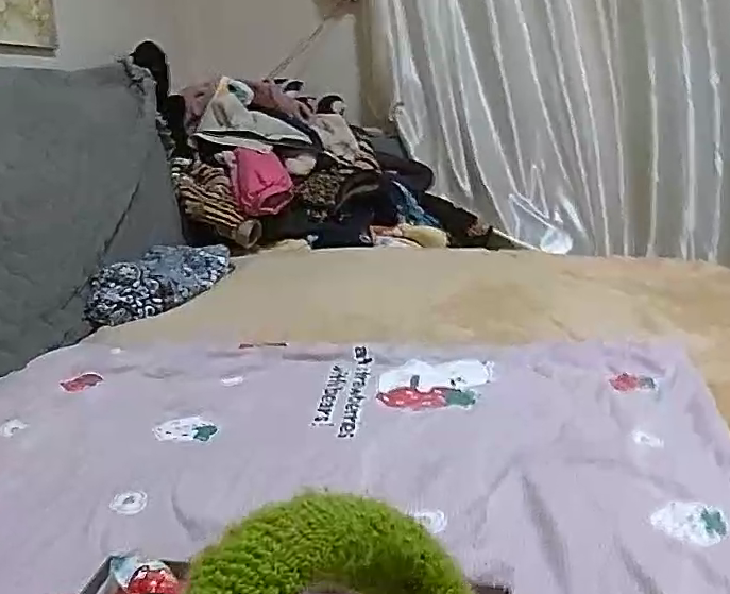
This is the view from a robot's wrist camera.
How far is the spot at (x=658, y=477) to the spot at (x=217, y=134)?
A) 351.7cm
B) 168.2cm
B
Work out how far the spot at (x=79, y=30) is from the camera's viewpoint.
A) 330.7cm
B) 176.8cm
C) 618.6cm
B
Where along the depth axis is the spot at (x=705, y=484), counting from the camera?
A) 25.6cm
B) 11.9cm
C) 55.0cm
C
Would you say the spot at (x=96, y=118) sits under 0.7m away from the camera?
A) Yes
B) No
B
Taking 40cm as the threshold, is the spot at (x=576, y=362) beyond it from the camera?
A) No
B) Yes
B
